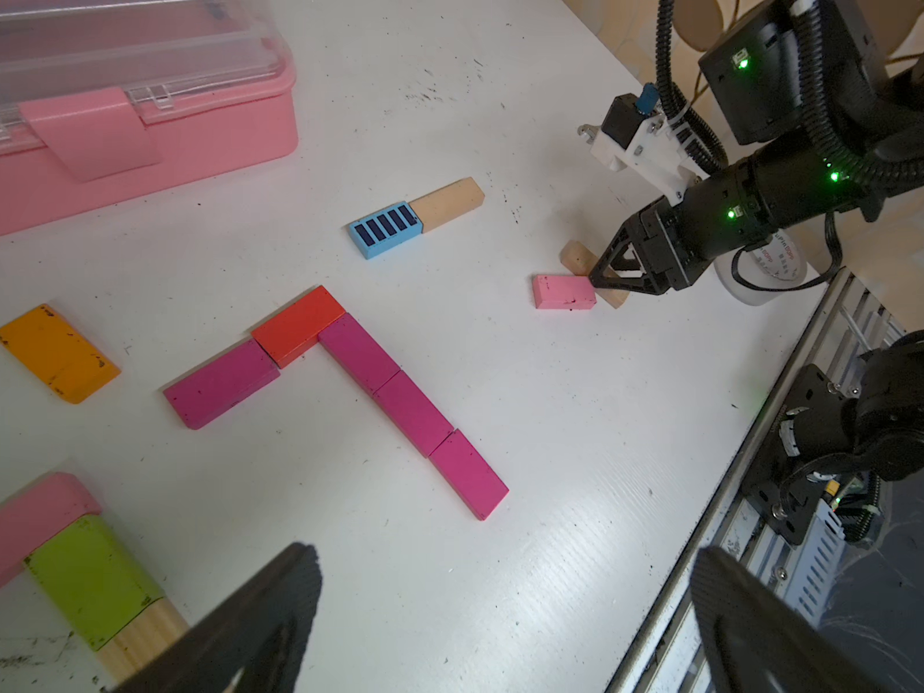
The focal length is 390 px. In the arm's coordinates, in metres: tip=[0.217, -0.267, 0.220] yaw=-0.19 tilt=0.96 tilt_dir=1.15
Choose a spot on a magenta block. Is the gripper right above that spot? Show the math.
Magenta block: pixel (222, 384)
Going straight down, the gripper lands at: (417, 554)
Offset right in the image ≈ -0.140 m
Offset up in the image ≈ 0.095 m
Image right, in the arm's axes = (cos(yaw), sin(yaw)) = (cos(-0.19), sin(-0.19)) = (0.982, -0.189)
Image up, in the arm's axes = (-sin(yaw), cos(yaw)) = (0.189, 0.982)
Move = offset right * image right + offset up * image up = -0.140 * (0.982, -0.189) + 0.095 * (0.189, 0.982) = (-0.120, 0.120) m
New position = tip + move = (0.217, -0.267) + (-0.120, 0.120) = (0.097, -0.147) m
Distance to move = sqrt((-0.120)^2 + 0.120^2) = 0.170 m
Lined up (within 0.02 m)? 0.170 >= 0.02, so no
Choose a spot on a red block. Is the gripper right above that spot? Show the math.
Red block: pixel (297, 324)
Going straight down, the gripper lands at: (417, 554)
Offset right in the image ≈ -0.103 m
Offset up in the image ≈ 0.142 m
Image right, in the arm's axes = (cos(yaw), sin(yaw)) = (cos(-0.19), sin(-0.19)) = (0.982, -0.189)
Image up, in the arm's axes = (-sin(yaw), cos(yaw)) = (0.189, 0.982)
Move = offset right * image right + offset up * image up = -0.103 * (0.982, -0.189) + 0.142 * (0.189, 0.982) = (-0.074, 0.159) m
New position = tip + move = (0.217, -0.267) + (-0.074, 0.159) = (0.143, -0.108) m
Distance to move = sqrt((-0.074)^2 + 0.159^2) = 0.175 m
Lined up (within 0.02 m)? 0.175 >= 0.02, so no
